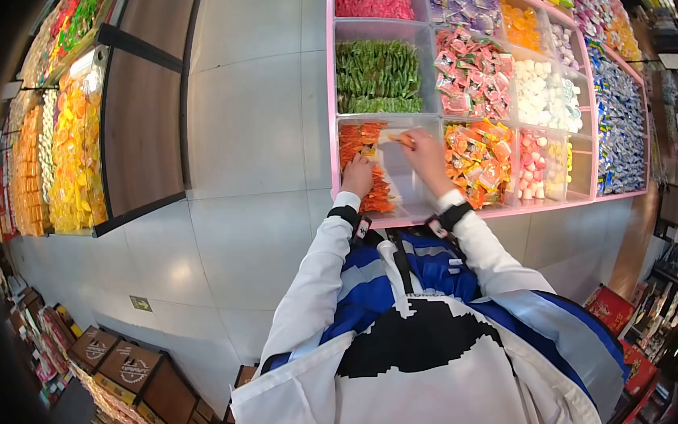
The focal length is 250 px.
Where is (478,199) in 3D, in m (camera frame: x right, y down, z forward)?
(0.365, -0.030, 0.572)

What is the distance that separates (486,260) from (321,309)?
0.280 metres

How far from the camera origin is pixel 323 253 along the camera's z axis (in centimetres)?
41.6

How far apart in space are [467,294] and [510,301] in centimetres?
15.3

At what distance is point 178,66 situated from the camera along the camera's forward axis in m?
0.990

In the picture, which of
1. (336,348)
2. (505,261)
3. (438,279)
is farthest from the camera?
(438,279)

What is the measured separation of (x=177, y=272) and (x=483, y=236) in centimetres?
183.4

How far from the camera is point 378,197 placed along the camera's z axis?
644 millimetres

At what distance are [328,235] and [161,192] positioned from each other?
1102mm

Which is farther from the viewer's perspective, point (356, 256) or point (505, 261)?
point (356, 256)

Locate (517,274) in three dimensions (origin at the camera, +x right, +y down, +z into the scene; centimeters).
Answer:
(28.4, 10.5, 30.9)

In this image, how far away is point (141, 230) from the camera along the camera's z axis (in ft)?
4.491

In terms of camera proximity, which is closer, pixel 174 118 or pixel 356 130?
pixel 356 130

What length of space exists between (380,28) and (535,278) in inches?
27.71

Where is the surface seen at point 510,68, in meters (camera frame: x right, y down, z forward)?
(0.465, -0.399, 0.468)

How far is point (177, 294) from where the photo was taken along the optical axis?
4.868 feet

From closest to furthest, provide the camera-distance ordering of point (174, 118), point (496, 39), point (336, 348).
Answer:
1. point (336, 348)
2. point (496, 39)
3. point (174, 118)

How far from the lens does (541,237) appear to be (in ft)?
4.423

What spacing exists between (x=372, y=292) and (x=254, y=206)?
114.9 cm

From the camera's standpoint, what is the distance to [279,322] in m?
0.306

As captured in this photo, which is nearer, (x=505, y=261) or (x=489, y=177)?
(x=505, y=261)

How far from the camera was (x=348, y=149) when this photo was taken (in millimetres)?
616

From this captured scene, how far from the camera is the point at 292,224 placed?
56.95 inches
